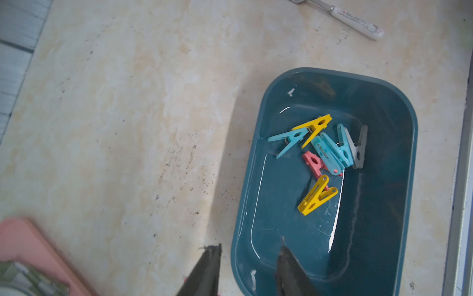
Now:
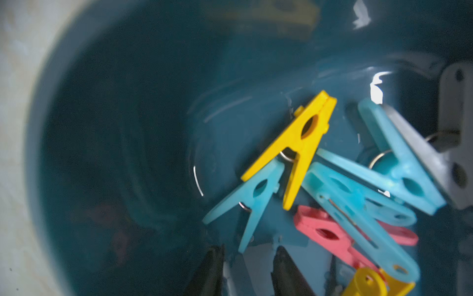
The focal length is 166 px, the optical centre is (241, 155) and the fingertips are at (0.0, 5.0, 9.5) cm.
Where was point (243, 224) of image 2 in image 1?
[282, 148]
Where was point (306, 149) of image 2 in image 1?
[318, 128]
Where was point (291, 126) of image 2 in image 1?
[316, 119]
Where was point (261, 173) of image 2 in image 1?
[299, 129]
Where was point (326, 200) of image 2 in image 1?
[318, 146]
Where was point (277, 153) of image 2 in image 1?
[308, 125]
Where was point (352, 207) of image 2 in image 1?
[327, 149]
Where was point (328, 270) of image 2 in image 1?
[307, 183]
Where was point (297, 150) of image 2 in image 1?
[315, 127]
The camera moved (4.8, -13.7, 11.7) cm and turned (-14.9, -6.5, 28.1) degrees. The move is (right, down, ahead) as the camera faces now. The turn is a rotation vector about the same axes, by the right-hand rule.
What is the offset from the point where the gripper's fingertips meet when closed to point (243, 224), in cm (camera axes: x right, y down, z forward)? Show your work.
Same point in image 1: (282, 148)
Lens distortion: small
With the camera's turn undone = (282, 148) rotated by (14.9, 6.5, -28.1) degrees = (285, 78)
Parallax in y = 78 - 224 = -146 px
Pixels from centre = 78 - 155 = -77 px
Depth = (focal length * move down - pixels from centre * move ahead) / parallax = (166 * (-13.7) - (-77) * 11.7) / (-146) = (-2274.2 - (-900.9)) / (-146) = -1373.3 / (-146) = 9.4 cm
Right of the camera: about 0.1 cm
Down from the camera: about 3.7 cm
From the fingertips = (right, down, depth) - fingertips = (0.1, 3.7, 9.4) - (0.0, 5.0, 9.5) = (0.1, -1.3, -0.1) cm
Between the fingers? maybe
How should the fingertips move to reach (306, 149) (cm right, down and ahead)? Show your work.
Same point in image 1: (318, 128)
Lens distortion: small
With the camera's turn undone = (318, 128) rotated by (14.9, 6.5, -28.1) degrees = (314, 33)
Parallax in y = 33 - 149 = -116 px
Pixels from centre = 33 - 155 = -122 px
Depth = (focal length * move down - pixels from centre * move ahead) / parallax = (166 * (-13.7) - (-122) * 11.7) / (-116) = (-2274.2 - (-1427.4)) / (-116) = -846.8 / (-116) = 7.3 cm
Right of the camera = (x - centre x) * depth / focal length = (306 - 241) * 7.3 / 166 = 2.9 cm
Down from the camera = (y - centre y) * depth / focal length = (149 - 155) * 7.3 / 166 = -0.3 cm
From the fingertips = (right, down, depth) - fingertips = (2.9, -0.3, 7.3) - (0.0, 5.0, 9.5) = (2.9, -5.3, -2.2) cm
Between the fingers? no
